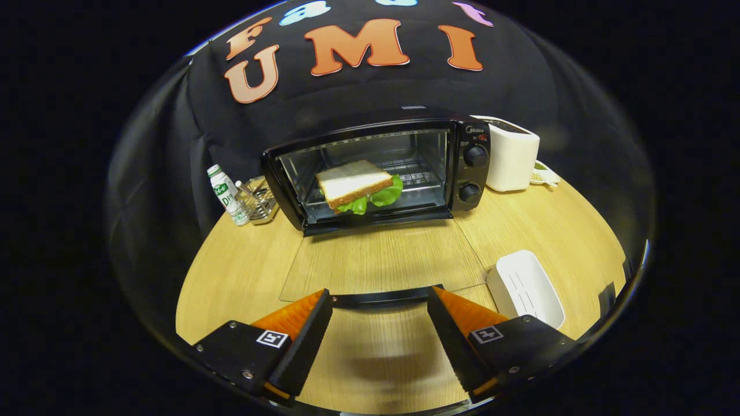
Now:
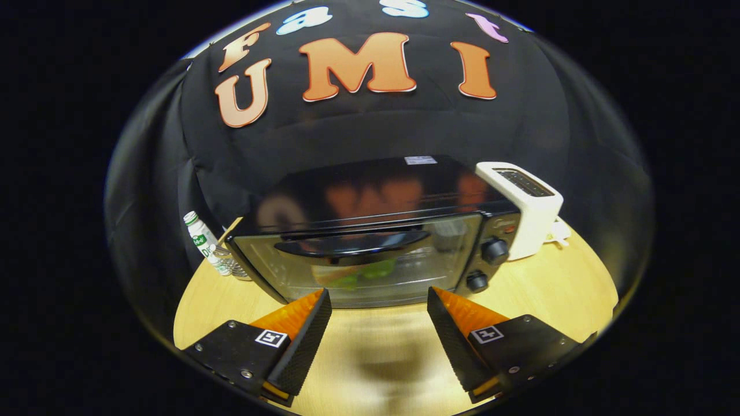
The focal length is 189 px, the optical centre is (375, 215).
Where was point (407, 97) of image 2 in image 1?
[403, 69]
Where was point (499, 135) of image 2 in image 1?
[488, 100]
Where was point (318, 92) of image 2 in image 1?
[324, 68]
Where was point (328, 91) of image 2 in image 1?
[333, 66]
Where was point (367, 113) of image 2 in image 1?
[368, 83]
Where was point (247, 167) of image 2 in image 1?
[259, 136]
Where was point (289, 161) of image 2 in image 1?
[299, 127]
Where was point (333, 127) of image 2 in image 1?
[339, 95]
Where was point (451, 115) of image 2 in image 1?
[442, 83]
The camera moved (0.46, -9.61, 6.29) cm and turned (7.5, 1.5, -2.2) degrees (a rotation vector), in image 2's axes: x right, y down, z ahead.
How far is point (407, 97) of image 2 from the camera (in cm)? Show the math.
In image 1: (403, 69)
Lens distortion: too large to triangulate
Depth by eye ~ 43.8 cm
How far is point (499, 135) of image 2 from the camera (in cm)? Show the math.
In image 1: (488, 100)
Lens distortion: too large to triangulate
Depth by eye ~ 49.2 cm
